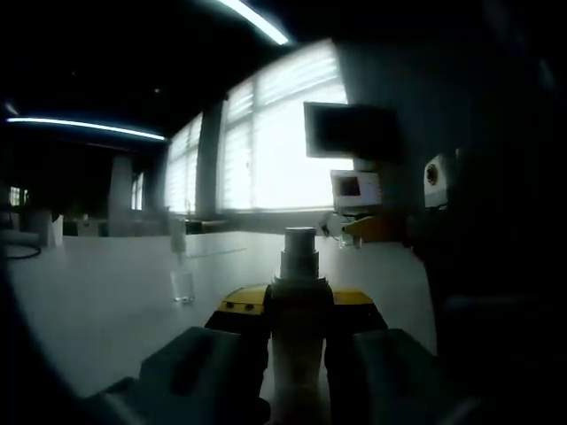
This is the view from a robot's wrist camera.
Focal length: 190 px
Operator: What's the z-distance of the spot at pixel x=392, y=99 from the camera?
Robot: 1.11 m
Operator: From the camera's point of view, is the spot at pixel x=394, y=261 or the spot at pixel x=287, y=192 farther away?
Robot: the spot at pixel x=287, y=192
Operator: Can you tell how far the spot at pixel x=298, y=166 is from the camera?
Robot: 1.68 m
